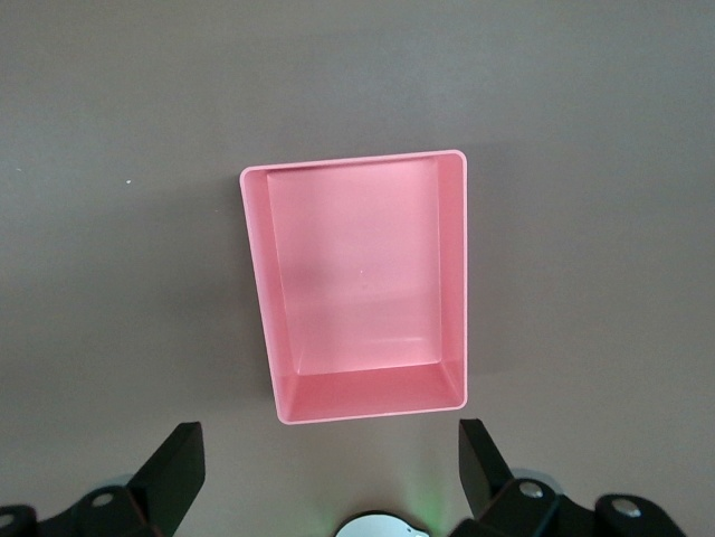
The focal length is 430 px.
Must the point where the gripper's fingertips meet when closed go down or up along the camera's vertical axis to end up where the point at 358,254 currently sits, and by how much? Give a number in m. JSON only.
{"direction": "up", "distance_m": 0.081}

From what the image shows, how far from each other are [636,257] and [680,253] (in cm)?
6.2

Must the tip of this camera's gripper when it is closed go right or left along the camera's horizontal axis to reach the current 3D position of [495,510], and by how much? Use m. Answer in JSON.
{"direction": "right", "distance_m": 0.042}

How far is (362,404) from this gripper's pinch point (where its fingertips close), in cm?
41.7

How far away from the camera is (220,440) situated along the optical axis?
0.658m

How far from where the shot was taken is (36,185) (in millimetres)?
539

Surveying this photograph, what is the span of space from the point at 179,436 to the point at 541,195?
53.5 cm

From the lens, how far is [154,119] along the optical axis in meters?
0.519

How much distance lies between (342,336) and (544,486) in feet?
1.702

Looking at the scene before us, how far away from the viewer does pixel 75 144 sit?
0.526 m

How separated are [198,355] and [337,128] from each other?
1.209 ft

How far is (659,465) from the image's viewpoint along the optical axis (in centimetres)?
69.8

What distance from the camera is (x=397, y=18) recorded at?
493 mm

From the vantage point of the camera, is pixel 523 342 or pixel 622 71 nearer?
pixel 622 71

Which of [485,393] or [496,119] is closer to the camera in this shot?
[496,119]

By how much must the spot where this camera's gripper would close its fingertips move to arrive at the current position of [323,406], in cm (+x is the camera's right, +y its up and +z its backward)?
(-3.7, -11.8, -40.1)

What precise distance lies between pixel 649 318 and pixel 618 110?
0.297 metres

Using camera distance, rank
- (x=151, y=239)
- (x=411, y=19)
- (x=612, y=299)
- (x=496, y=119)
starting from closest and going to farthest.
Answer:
1. (x=411, y=19)
2. (x=496, y=119)
3. (x=151, y=239)
4. (x=612, y=299)

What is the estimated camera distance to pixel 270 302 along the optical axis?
0.536 meters

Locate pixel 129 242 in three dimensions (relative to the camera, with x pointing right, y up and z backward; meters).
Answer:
(-0.303, 0.037, -0.564)

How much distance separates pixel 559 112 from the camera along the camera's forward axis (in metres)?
0.528

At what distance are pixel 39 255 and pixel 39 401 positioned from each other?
22.5 centimetres

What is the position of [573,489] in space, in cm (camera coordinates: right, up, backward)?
(35.3, -36.2, -70.8)

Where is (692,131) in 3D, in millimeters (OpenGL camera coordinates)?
(418, 175, -539)

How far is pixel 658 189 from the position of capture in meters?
0.560

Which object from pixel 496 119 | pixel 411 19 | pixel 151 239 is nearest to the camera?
pixel 411 19
